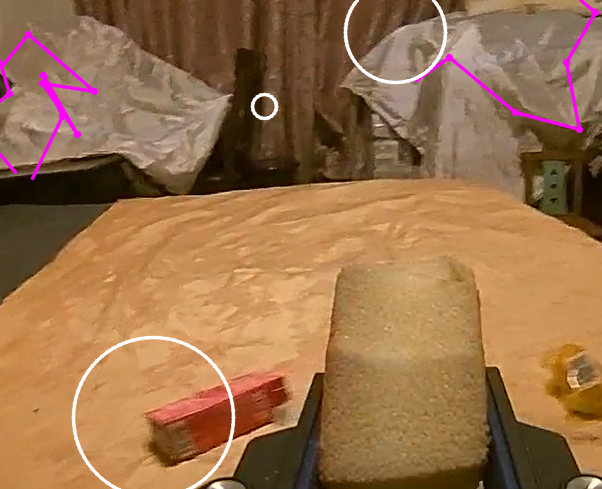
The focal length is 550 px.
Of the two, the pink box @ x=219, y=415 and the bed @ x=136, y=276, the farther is the bed.
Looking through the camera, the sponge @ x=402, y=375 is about 0.3 ft away.
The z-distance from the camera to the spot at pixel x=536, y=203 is 6.7 ft.
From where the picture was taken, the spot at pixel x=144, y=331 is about 2.3 ft away.
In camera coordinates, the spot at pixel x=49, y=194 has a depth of 5.4 ft.
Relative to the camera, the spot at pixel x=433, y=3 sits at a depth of 8.3 ft.
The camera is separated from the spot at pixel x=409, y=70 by 7.4 ft.
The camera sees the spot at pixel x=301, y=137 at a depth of 8.7 ft.
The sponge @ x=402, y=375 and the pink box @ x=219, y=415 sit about 1.3 ft from each other.
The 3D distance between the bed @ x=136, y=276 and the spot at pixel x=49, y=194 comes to 3.1 ft.
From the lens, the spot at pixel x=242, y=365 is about 2.0 ft away.
